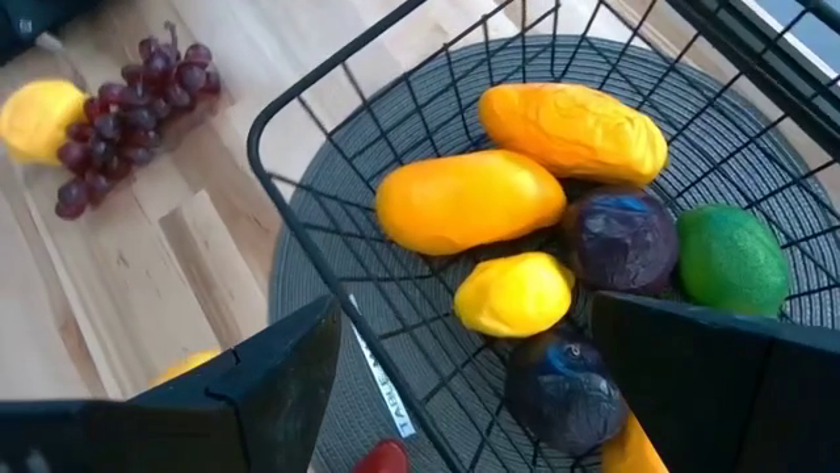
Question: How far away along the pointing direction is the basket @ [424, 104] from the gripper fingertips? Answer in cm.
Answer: About 22.4 centimeters.

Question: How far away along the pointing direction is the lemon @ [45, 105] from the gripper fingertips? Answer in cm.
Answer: About 22.9 centimeters.

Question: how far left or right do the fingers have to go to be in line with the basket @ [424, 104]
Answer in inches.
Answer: Around 0.5 inches left.

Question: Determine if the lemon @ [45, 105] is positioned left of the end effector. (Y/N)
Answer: Y

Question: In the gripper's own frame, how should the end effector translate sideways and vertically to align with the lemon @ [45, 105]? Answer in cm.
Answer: The gripper should go 29.4 centimeters left and 3.7 centimeters up.

